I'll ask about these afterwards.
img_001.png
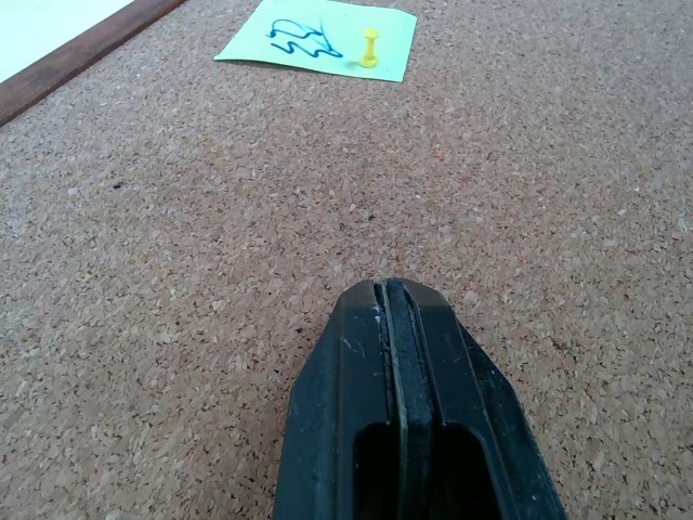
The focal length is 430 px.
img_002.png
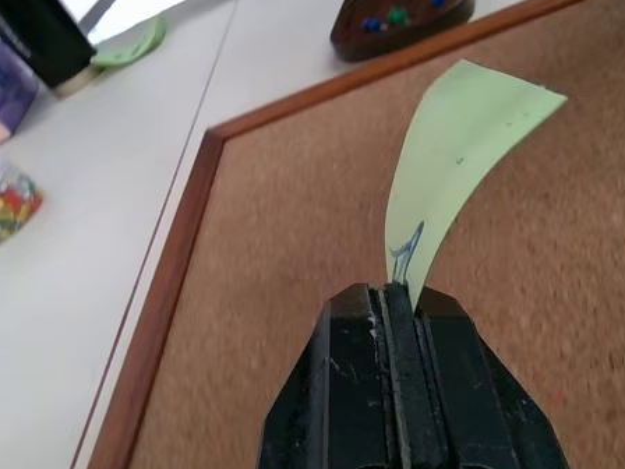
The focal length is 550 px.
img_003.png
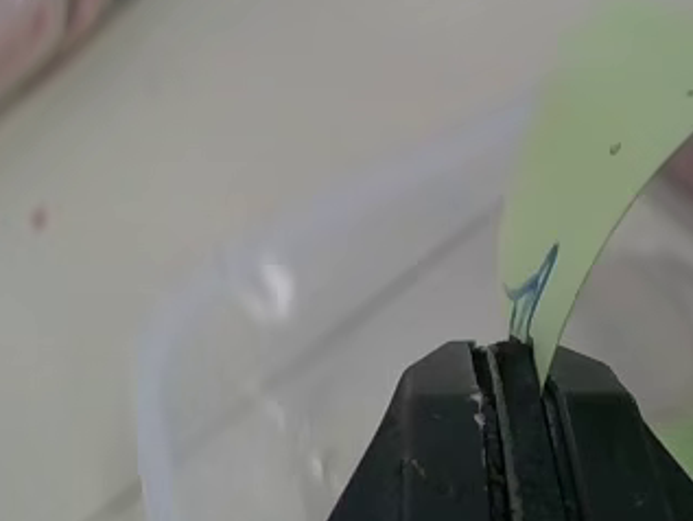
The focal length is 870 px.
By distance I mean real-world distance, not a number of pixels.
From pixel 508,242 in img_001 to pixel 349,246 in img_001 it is 4.5 cm.
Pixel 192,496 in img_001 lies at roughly 8.4 cm from the camera.
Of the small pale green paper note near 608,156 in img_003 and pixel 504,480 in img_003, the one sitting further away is the small pale green paper note near 608,156 in img_003.
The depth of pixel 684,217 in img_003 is 22.7 cm.
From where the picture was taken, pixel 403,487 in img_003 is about 6.7 cm away.
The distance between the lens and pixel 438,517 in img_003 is 6.4 cm.
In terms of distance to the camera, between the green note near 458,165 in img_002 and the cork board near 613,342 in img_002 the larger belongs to the cork board.
